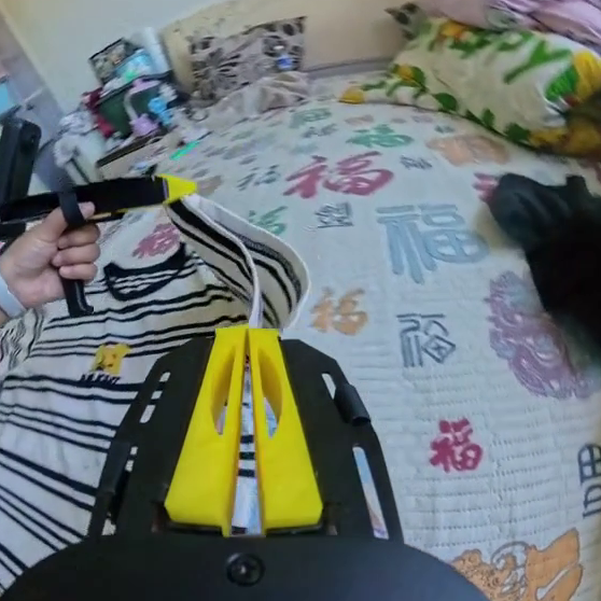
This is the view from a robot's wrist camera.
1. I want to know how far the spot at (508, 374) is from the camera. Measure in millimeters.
270
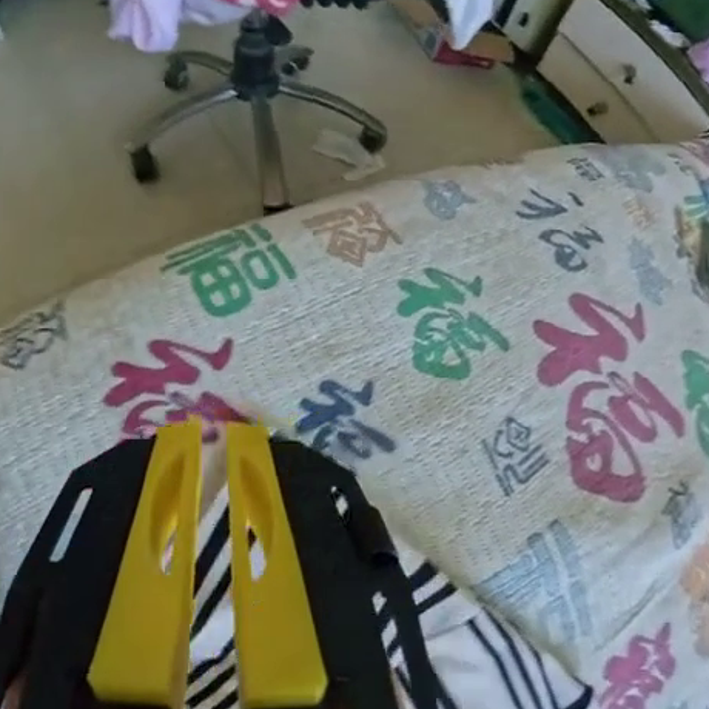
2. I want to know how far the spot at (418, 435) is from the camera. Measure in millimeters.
307
